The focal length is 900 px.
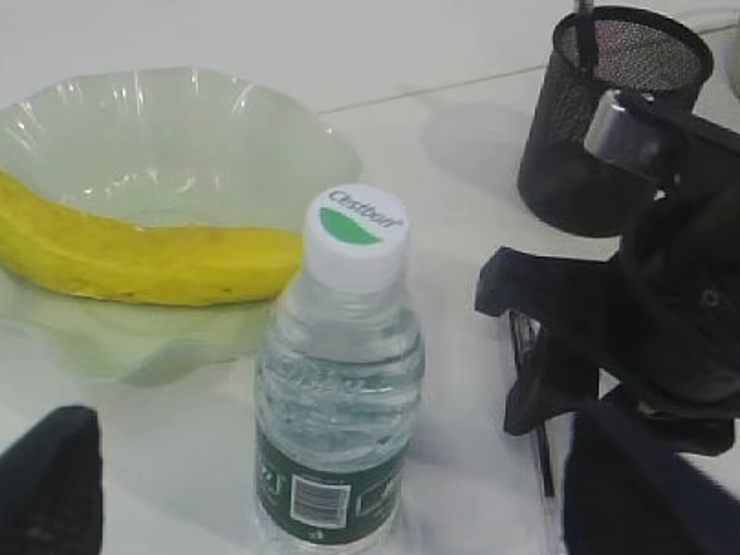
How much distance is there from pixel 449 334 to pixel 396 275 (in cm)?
20.8

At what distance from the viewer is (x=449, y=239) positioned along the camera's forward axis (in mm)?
523

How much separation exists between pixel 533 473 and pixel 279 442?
0.151m

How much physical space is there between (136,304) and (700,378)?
0.899 feet

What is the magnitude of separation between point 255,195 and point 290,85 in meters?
0.133

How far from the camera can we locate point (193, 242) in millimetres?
449

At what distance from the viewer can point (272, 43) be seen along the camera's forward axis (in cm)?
64.7

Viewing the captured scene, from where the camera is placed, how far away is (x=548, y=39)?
2.236ft

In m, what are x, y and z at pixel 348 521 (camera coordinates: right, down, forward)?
(-0.008, 0.091, 0.342)

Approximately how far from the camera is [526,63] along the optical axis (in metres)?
0.658

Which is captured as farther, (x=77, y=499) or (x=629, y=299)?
(x=629, y=299)

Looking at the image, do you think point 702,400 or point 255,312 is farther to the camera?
point 255,312

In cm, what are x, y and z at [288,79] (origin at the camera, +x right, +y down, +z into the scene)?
(-5.7, -13.8, 61.9)

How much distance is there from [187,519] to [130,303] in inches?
4.76

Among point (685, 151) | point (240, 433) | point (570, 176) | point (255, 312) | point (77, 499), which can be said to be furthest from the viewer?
point (570, 176)

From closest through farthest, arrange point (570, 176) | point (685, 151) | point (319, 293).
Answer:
point (319, 293) < point (685, 151) < point (570, 176)

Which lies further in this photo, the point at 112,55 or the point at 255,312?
the point at 112,55

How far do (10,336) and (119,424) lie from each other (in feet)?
0.262

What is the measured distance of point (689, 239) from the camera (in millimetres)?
310

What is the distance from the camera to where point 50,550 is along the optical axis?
0.323ft

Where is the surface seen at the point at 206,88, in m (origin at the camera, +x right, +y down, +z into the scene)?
(-0.095, -0.110, 0.516)

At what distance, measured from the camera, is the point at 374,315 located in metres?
0.281

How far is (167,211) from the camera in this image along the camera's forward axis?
20.07 inches
